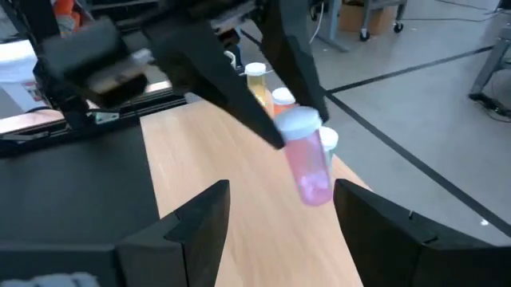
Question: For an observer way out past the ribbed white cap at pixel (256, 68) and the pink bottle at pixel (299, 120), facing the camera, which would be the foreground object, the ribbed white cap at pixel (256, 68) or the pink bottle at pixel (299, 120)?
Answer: the ribbed white cap

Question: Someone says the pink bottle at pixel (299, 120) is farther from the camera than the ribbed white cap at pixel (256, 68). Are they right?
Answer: no

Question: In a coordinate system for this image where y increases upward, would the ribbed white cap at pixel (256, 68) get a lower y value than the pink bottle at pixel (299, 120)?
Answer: no

